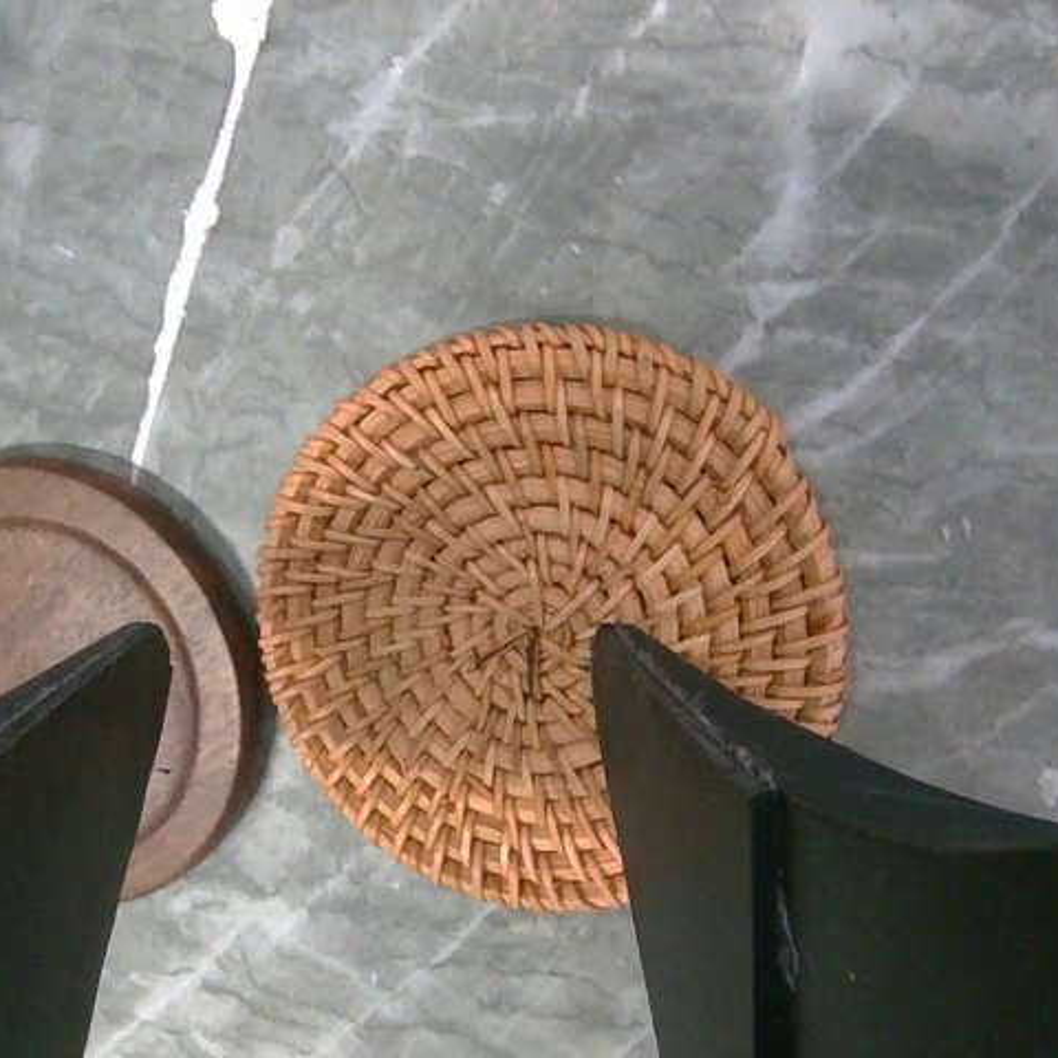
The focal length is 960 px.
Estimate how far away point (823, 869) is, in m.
0.07
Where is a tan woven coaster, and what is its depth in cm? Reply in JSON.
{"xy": [545, 490], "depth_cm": 15.2}
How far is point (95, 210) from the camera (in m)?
0.17
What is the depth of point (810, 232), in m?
0.14
